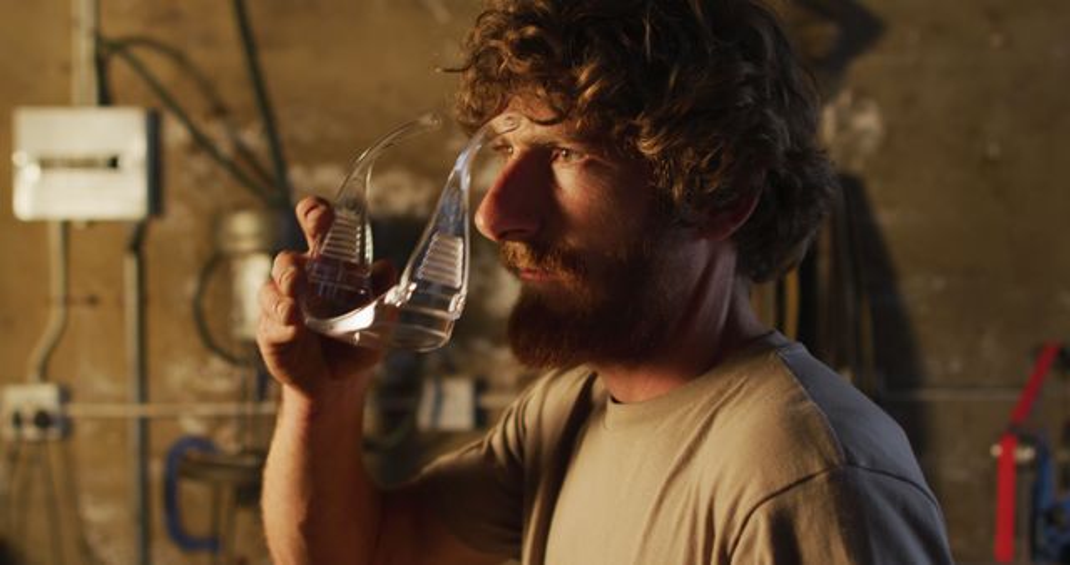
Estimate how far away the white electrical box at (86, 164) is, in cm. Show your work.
Endpoints: (12, 162), (160, 162)
Physical size ≈ 36.1 cm
Size in pixels = 160 - 12 = 148 px
Focal length ≈ 1000 px
Depth = focal length * physical size / size in pixels = 1000 * 36.1 / 148 = 243.9 cm
